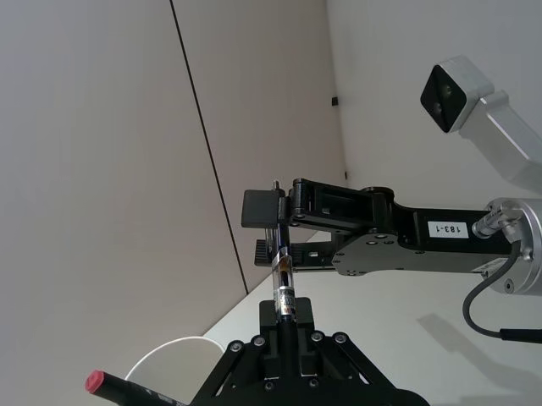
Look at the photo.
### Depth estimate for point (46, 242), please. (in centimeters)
Approx. 32.0 cm.

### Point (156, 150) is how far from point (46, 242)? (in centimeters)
Approx. 15.7 cm.

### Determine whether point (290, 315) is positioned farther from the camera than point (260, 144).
No.

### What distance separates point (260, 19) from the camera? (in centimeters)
Approx. 53.9 cm.

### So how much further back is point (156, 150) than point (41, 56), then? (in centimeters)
Approx. 10.2 cm.

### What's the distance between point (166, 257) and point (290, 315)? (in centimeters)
Approx. 31.7 cm.

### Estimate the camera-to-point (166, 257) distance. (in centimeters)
Approx. 43.0 cm.

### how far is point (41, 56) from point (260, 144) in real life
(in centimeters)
Approx. 32.4 cm.

